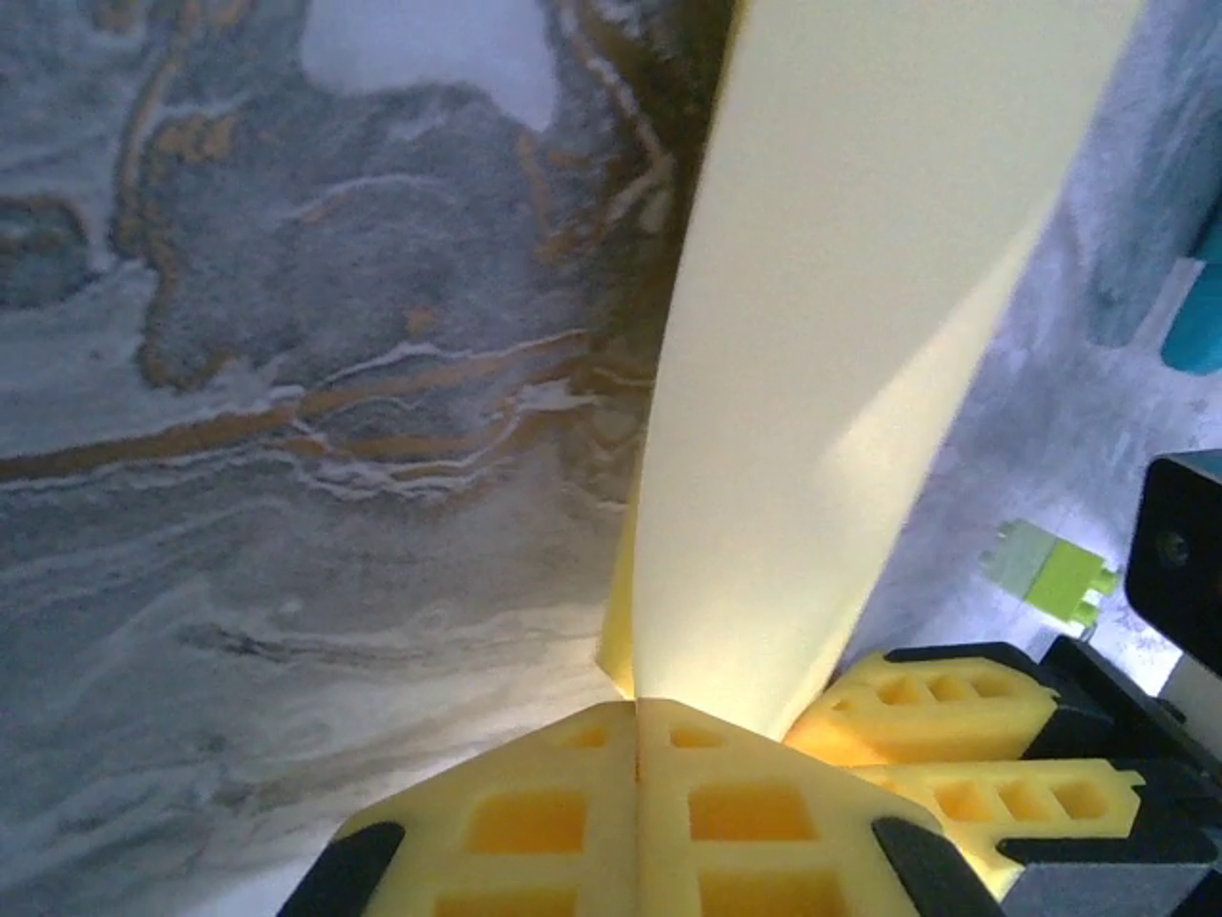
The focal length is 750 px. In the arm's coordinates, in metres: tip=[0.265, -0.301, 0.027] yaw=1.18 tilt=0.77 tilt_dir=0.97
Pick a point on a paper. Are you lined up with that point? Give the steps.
Paper: at (860, 383)
Spot straight below the gripper: (556, 674)
Gap right in the image ≈ 0.055 m
Gap up in the image ≈ 0.027 m
Image right, in the arm's axes = (cos(yaw), sin(yaw)) = (cos(1.18), sin(1.18)) = (0.381, 0.925)
Image up, in the arm's axes = (-sin(yaw), cos(yaw)) = (-0.925, 0.381)
Move = gap right × image right + gap up × image up = 0.055 × (0.381, 0.925) + 0.027 × (-0.925, 0.381) = (-0.004, 0.061) m
Target = tip + move = (0.265, -0.301) + (-0.004, 0.061) = (0.261, -0.240) m
Distance to move = √((-0.004)² + 0.061²) = 0.061 m
Lined up (within 0.02 m)? 0.061 ≥ 0.02, so no
